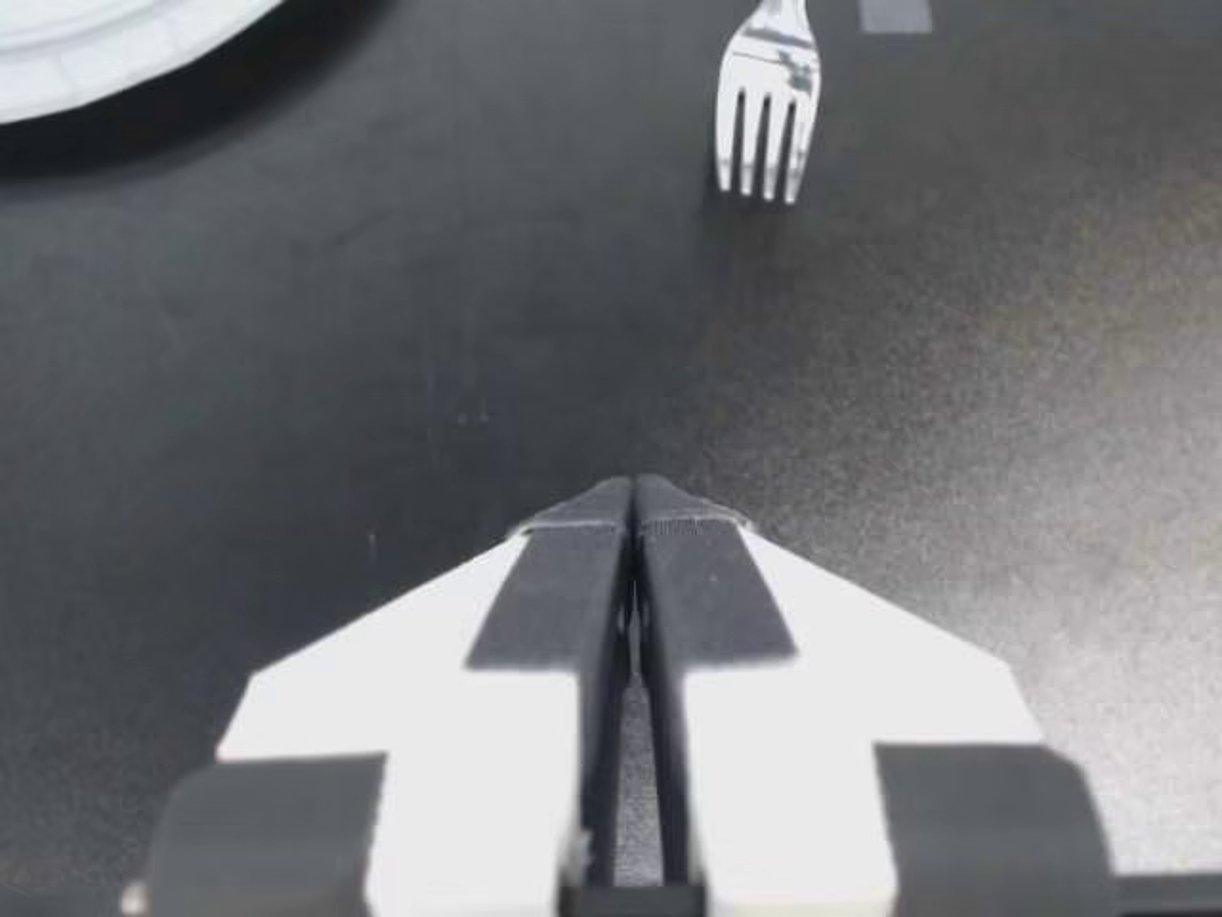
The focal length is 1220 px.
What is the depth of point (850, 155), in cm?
31.5
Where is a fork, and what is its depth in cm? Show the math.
Location: (770, 62)
Edge pixels: (719, 92), (816, 104)
Span in pixels = √((816 − 719)² + (104 − 92)²) = 98 px
Actual span ≈ 2.5 cm
Distance from the camera = focal length × actual span / span in pixels = 1220 × 2.5 / 98 = 31.1 cm
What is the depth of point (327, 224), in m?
0.299
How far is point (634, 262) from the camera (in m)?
0.303
